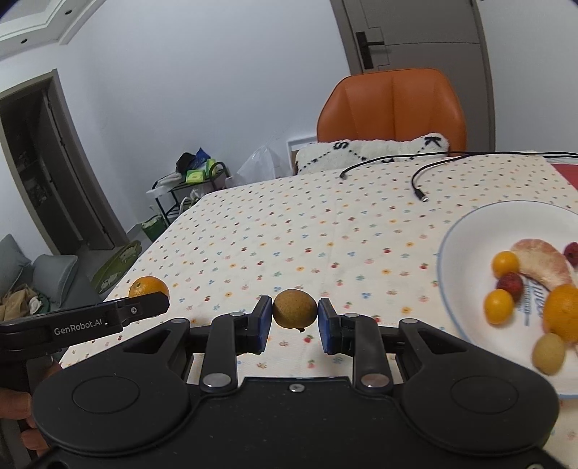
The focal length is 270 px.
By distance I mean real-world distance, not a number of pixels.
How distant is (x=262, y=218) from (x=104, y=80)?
243.9 cm

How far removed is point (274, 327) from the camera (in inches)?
8.89

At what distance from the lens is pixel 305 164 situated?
81.7 centimetres

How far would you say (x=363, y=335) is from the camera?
0.082 m

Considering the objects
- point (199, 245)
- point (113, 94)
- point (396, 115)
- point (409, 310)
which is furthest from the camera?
point (113, 94)

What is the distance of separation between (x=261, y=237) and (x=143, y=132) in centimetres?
213.5

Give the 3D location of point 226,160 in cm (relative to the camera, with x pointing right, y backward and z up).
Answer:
(-51.8, -188.0, 57.3)

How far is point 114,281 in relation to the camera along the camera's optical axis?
1.873 meters

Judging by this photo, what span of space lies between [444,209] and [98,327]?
360 millimetres

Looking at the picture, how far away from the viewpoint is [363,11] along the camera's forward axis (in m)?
1.092

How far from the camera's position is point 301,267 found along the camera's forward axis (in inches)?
11.24

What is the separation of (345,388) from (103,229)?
3.097 metres

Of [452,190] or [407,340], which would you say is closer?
[407,340]

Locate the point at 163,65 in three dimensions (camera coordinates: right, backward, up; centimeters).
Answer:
(-97.5, -149.8, 126.0)

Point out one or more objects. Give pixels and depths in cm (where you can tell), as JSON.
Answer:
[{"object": "white glossy plate", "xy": [465, 231], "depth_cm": 20.8}, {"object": "pale yellowish fruit", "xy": [550, 353]}, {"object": "small brownish fruit", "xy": [294, 308], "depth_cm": 13.1}, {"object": "pink peeled citrus segment", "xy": [542, 263]}]

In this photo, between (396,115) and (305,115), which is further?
(305,115)

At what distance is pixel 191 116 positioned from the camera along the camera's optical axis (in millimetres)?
1723

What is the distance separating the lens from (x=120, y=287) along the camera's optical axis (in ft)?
1.143
